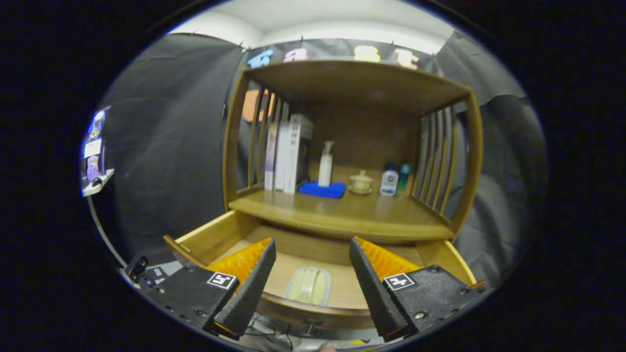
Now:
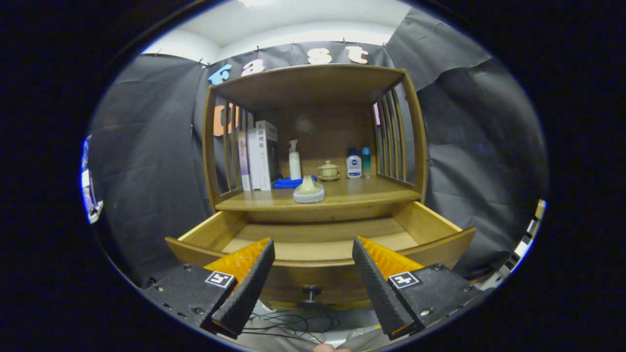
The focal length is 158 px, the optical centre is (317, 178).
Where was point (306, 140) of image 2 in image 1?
[343, 143]
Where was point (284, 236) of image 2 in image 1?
[298, 248]
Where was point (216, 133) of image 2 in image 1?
[246, 118]
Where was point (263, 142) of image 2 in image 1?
[295, 139]
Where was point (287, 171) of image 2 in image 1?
[316, 175]
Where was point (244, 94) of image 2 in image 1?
[282, 82]
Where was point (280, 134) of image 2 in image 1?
[316, 132]
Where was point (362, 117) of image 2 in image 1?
[408, 129]
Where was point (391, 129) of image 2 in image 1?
[441, 150]
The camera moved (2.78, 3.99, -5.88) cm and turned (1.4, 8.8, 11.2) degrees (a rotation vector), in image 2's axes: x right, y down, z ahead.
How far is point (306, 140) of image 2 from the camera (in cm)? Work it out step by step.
Same point in image 1: (343, 143)
Lens distortion: too large to triangulate
Depth ≈ 65.9 cm
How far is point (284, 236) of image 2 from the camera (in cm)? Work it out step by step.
Same point in image 1: (298, 248)
Lens distortion: too large to triangulate
Depth ≈ 40.7 cm
